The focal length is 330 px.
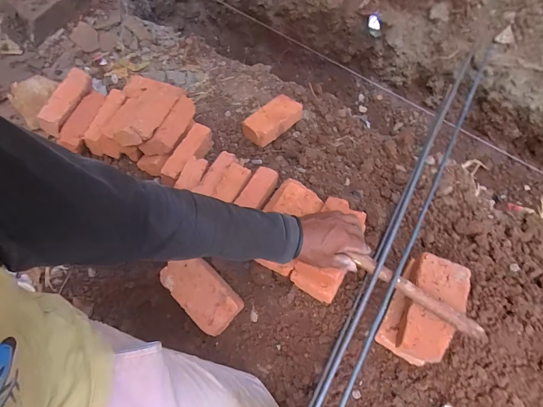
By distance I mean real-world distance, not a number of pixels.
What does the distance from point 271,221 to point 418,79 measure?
0.942 metres

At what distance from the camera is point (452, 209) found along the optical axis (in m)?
0.763

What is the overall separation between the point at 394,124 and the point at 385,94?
0.394 ft

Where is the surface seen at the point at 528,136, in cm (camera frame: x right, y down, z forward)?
(79.2, -20.6, 102.6)

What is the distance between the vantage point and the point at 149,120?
0.668 meters

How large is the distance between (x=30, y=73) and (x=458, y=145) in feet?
4.201

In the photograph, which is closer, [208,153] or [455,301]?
[455,301]

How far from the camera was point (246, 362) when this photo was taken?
60.4cm

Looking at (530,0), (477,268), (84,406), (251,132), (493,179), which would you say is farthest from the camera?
(493,179)

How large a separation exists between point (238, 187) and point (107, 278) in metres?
0.347

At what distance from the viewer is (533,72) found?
0.903 m

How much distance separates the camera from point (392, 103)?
3.894ft

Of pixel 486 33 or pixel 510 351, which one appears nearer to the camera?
pixel 510 351

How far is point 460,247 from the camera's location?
2.220 ft

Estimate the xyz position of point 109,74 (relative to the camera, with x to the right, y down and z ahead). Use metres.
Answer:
(-0.424, -0.338, 0.857)

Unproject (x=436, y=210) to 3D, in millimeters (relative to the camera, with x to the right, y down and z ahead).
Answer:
(381, 16, 768)

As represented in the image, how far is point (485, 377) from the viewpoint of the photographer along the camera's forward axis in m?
0.514

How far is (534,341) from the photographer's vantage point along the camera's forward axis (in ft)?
1.779

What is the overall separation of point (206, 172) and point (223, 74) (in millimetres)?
380

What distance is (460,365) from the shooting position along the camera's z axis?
0.514m

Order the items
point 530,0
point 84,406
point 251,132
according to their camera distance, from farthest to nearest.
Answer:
point 530,0 → point 251,132 → point 84,406

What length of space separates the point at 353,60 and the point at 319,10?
8.06 inches

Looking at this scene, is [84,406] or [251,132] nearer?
[84,406]
